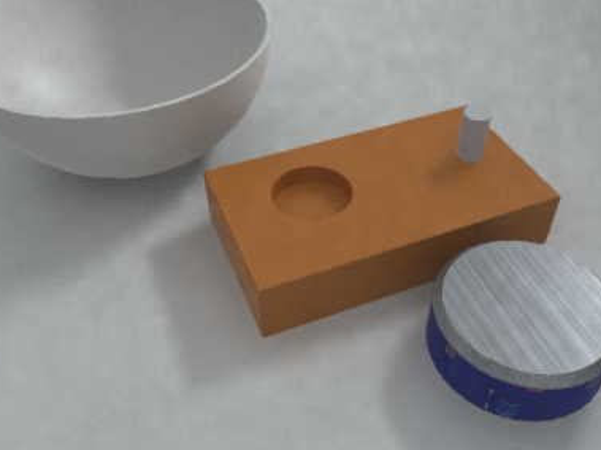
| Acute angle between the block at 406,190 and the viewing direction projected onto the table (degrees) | 70 degrees |
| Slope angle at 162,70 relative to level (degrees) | 41 degrees |
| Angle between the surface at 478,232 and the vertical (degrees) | 1 degree |
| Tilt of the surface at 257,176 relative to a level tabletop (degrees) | 0 degrees |
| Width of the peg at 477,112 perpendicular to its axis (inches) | 0.6 inches |
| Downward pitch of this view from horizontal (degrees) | 44 degrees |
